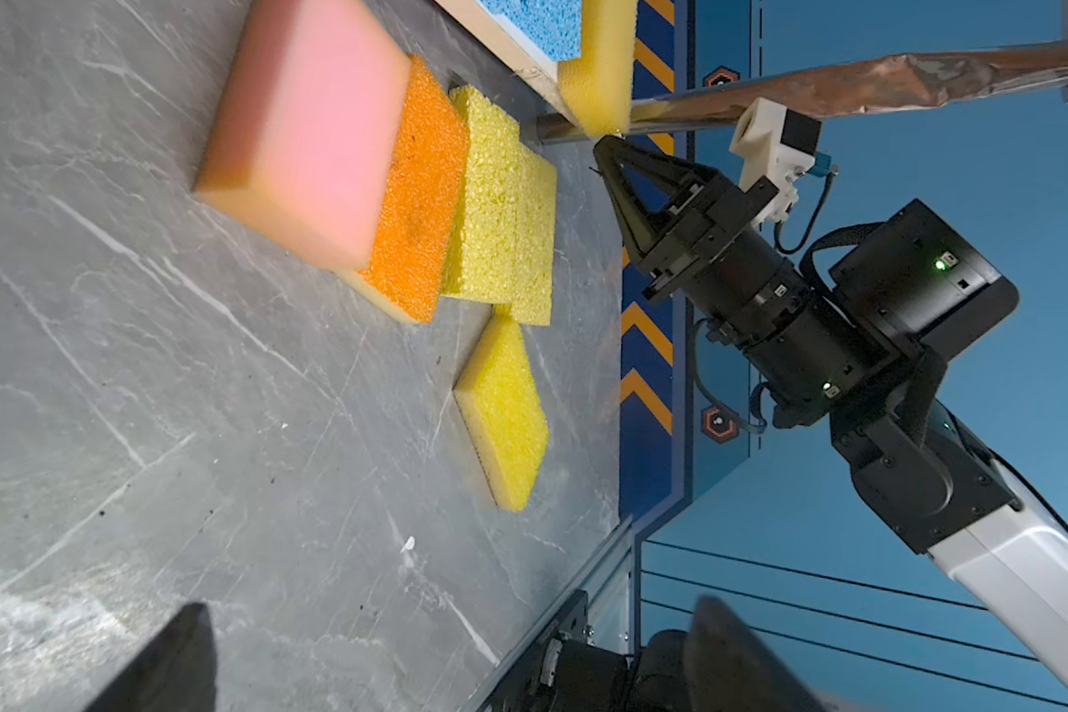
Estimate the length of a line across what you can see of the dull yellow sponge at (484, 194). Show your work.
Actual span ≈ 12.2 cm
Endpoints: (480, 302), (488, 100)
Apparent span = sqrt((488 - 480)^2 + (302 - 100)^2) = 202 px
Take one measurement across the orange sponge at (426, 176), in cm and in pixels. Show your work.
Actual span ≈ 11.6 cm
Endpoints: (381, 307), (451, 104)
Apparent span = sqrt((451 - 381)^2 + (307 - 104)^2) = 215 px
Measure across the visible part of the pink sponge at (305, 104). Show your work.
Actual span ≈ 7.5 cm
Endpoints: (227, 81), (398, 132)
Apparent span = sqrt((398 - 227)^2 + (132 - 81)^2) = 178 px
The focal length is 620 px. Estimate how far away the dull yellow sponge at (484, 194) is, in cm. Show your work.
Distance from the camera = focal length * actual span / apparent span = 620 * 12.2 / 202 = 37.4 cm
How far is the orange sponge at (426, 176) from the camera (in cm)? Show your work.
Distance from the camera = focal length * actual span / apparent span = 620 * 11.6 / 215 = 33.5 cm
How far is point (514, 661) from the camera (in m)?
0.485
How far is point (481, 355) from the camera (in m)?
0.412
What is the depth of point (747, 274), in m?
0.372
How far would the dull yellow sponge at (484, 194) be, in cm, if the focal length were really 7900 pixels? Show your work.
Distance from the camera = focal length * actual span / apparent span = 7900 * 12.2 / 202 = 477.1 cm
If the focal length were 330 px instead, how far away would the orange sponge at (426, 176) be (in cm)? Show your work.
Distance from the camera = focal length * actual span / apparent span = 330 * 11.6 / 215 = 17.8 cm
